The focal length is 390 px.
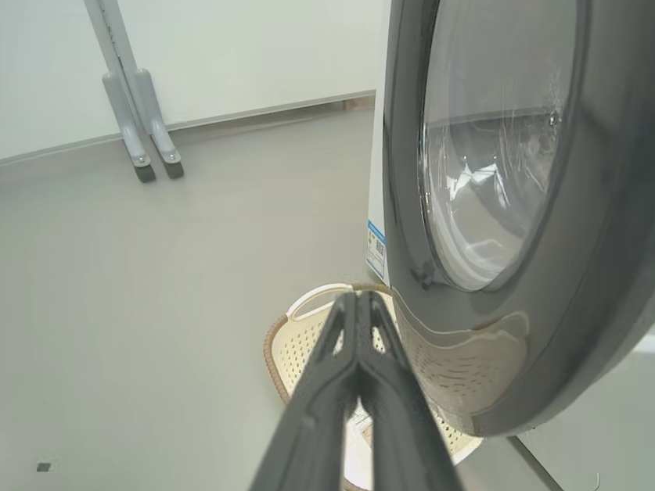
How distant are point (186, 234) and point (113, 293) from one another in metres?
0.20

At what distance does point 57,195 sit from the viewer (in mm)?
1009

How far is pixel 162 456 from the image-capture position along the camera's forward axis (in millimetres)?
559

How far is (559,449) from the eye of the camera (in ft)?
1.47

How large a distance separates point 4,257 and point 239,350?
0.57m

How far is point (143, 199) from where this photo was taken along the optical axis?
1.00 metres

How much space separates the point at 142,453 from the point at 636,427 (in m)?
0.61

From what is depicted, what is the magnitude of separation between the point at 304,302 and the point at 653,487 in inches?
17.89

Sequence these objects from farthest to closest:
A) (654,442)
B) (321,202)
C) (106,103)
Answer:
1. (106,103)
2. (321,202)
3. (654,442)

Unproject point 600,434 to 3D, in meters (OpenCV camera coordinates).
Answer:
(0.293, 0.204, 0.385)

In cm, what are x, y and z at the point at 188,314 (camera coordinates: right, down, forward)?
(-25.8, 13.0, 74.6)

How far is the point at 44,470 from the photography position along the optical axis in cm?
54.7

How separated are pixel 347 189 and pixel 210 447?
2.271 feet

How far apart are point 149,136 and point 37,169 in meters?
0.29

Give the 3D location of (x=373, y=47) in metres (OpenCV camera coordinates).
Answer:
(0.162, -0.690, 1.344)

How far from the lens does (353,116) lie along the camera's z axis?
137.8 cm

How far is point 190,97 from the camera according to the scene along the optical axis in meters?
1.22

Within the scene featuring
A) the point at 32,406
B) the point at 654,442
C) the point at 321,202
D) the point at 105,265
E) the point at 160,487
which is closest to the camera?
the point at 654,442

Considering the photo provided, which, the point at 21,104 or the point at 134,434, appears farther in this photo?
the point at 21,104

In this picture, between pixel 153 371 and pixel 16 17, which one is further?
pixel 16 17

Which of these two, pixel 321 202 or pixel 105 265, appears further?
pixel 321 202

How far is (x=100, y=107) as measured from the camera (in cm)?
113.7

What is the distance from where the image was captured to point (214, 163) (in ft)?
3.71
